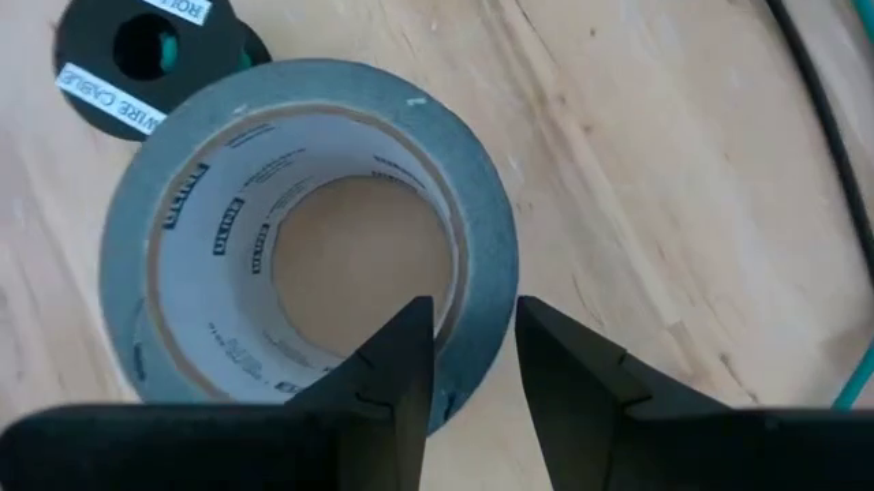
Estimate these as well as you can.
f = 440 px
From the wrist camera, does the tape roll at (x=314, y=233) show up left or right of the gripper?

left

